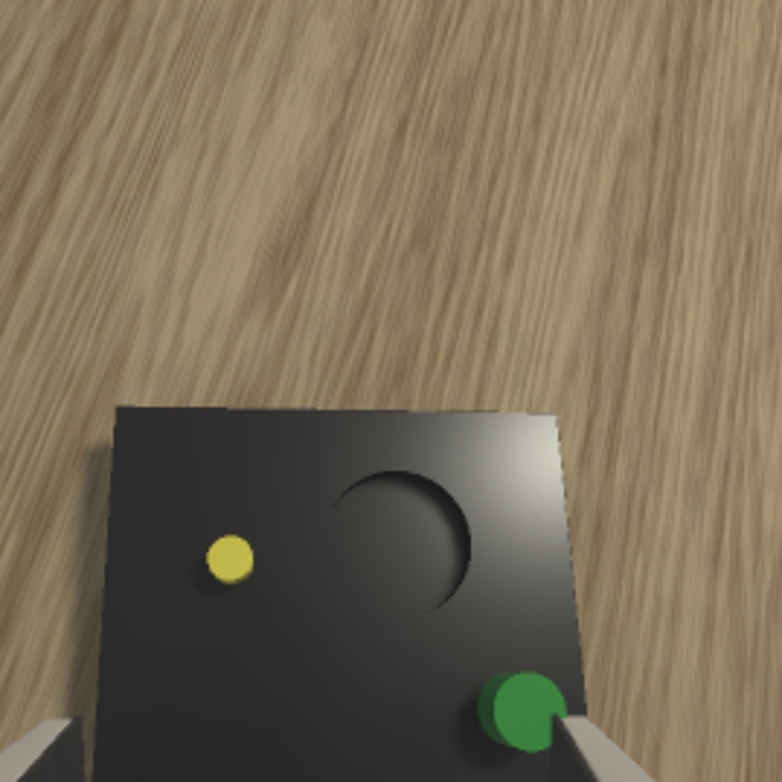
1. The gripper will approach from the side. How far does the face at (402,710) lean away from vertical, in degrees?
90 degrees
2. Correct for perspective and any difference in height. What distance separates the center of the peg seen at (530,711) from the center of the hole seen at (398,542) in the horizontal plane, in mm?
54 mm
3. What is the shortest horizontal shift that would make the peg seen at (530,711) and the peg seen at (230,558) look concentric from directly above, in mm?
86 mm
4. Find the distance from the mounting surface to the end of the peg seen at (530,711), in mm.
15 mm
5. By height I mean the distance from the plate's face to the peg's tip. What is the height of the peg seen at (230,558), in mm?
9 mm
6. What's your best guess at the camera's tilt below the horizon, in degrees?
67 degrees
